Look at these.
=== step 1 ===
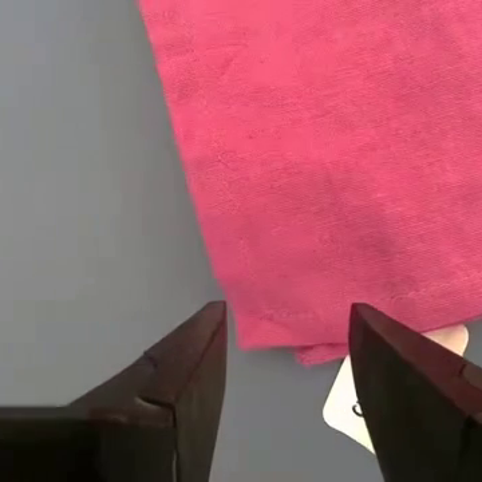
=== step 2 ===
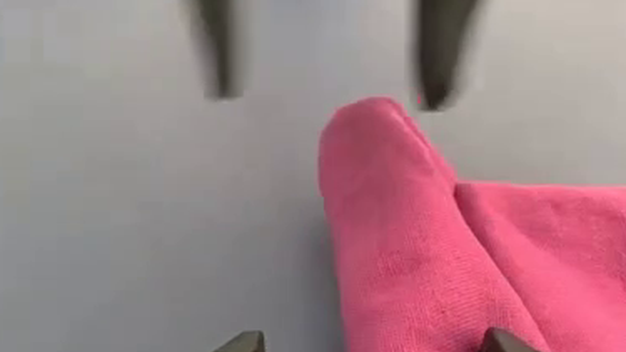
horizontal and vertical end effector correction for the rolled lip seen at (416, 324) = Right by 8 millimeters, up by 5 millimeters.
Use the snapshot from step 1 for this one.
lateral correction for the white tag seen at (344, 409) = Right.
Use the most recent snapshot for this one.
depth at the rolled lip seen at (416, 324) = 108 millimeters.
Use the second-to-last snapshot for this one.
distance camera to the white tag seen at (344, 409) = 152 millimeters.
